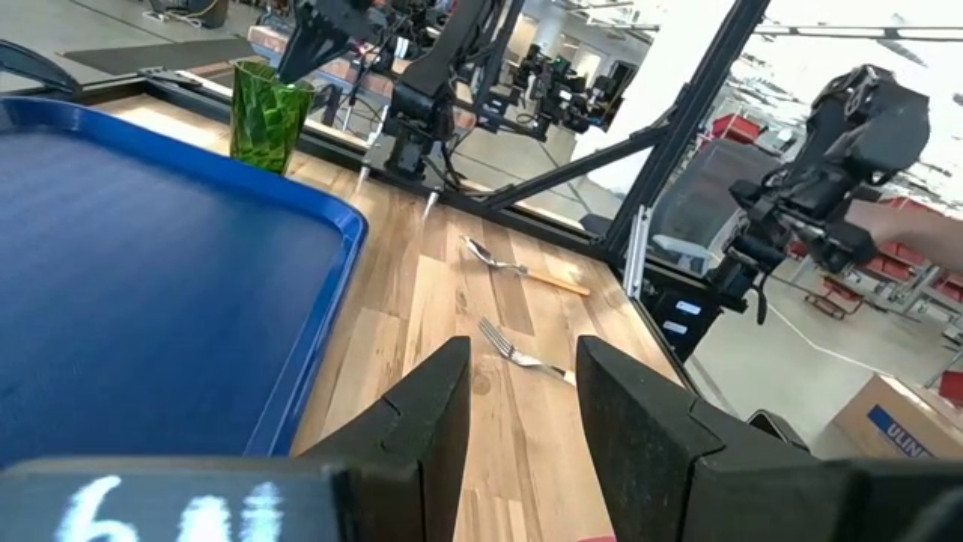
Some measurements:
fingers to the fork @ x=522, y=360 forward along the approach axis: 11.9 in
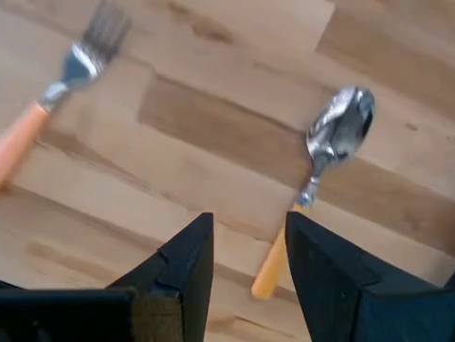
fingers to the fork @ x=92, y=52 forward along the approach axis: 5.6 in
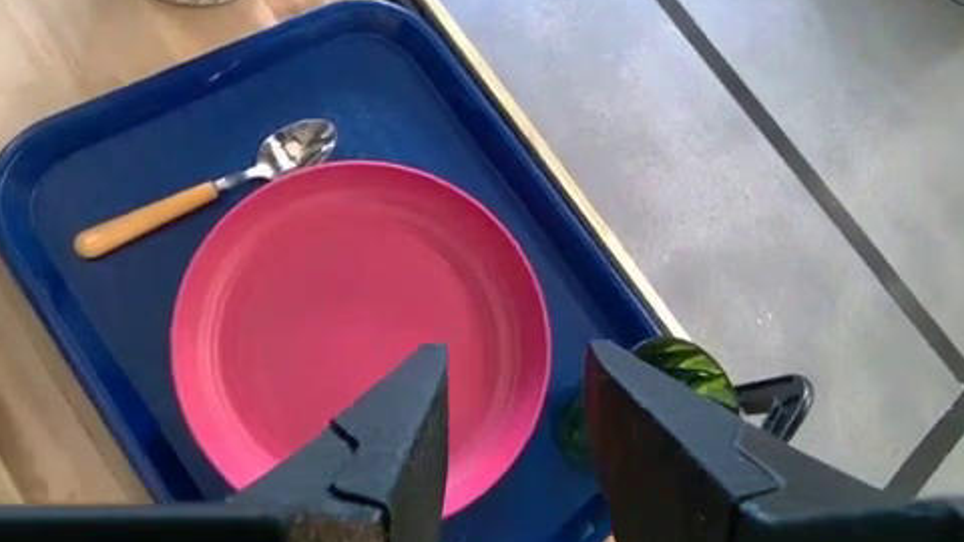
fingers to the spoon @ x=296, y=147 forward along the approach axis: 15.2 in
